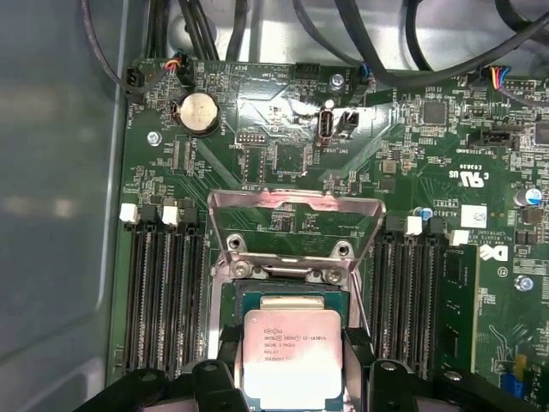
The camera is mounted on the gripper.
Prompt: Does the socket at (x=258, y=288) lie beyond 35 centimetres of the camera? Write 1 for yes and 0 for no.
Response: 0

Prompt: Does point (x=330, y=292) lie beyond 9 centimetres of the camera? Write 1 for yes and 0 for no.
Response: 1

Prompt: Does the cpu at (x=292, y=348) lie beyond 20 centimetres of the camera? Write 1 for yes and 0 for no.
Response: 0

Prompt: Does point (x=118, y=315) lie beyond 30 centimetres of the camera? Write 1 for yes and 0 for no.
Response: 0

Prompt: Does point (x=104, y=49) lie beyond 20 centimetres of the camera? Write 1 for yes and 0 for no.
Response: 0

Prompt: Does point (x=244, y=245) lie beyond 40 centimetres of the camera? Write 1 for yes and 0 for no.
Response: 0

